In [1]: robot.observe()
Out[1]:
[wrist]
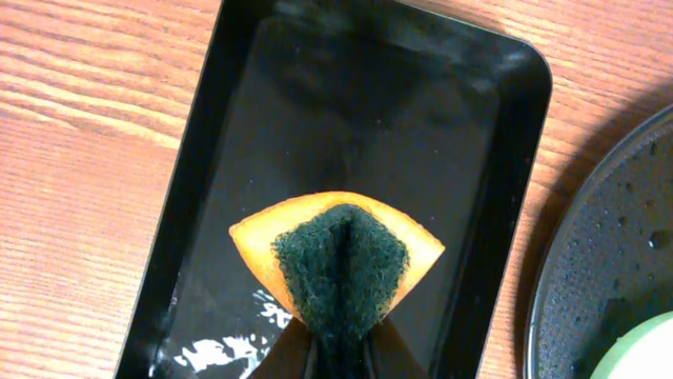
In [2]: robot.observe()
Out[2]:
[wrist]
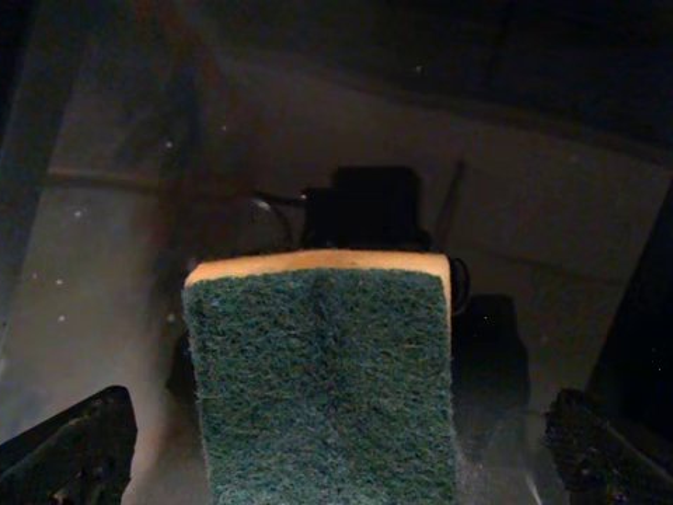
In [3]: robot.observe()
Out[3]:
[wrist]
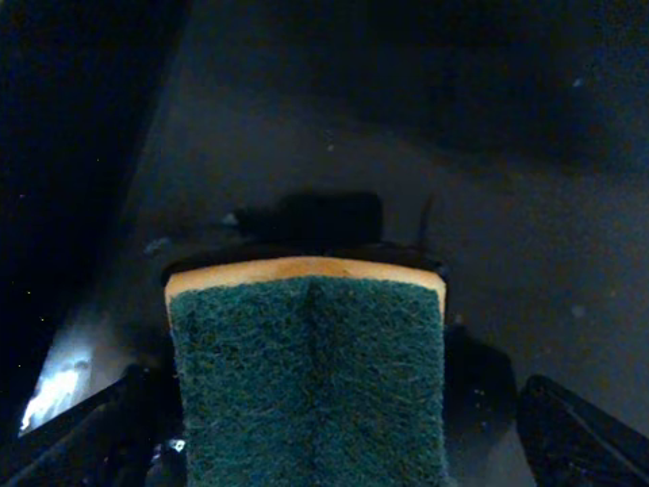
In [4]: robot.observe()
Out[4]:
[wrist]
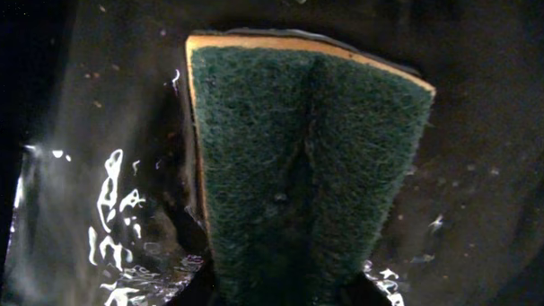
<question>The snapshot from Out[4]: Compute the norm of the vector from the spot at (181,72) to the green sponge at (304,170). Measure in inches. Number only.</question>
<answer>1.7</answer>
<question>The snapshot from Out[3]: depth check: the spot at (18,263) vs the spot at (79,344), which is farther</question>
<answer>spot at (79,344)</answer>
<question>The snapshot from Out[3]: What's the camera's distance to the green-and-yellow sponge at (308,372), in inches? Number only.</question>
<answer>3.3</answer>
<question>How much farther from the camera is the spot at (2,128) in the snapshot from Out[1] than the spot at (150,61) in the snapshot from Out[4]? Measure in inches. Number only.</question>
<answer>5.1</answer>
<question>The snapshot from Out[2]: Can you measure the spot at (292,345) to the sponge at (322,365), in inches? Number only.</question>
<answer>0.3</answer>
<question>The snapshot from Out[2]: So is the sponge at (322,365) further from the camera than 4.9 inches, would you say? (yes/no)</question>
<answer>no</answer>
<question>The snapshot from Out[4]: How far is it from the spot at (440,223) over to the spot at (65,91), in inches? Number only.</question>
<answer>4.6</answer>
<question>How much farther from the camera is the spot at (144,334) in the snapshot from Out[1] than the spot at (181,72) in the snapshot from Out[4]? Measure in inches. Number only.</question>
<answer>4.4</answer>
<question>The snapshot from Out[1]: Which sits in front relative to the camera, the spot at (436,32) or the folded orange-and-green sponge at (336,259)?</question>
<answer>folded orange-and-green sponge at (336,259)</answer>
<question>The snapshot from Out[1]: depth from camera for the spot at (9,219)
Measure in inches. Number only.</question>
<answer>8.2</answer>
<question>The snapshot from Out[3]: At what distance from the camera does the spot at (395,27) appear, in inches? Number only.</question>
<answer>4.1</answer>
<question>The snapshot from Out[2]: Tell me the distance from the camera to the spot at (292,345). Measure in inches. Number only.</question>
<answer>3.6</answer>
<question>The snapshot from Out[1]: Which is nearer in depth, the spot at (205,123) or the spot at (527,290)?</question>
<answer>spot at (205,123)</answer>
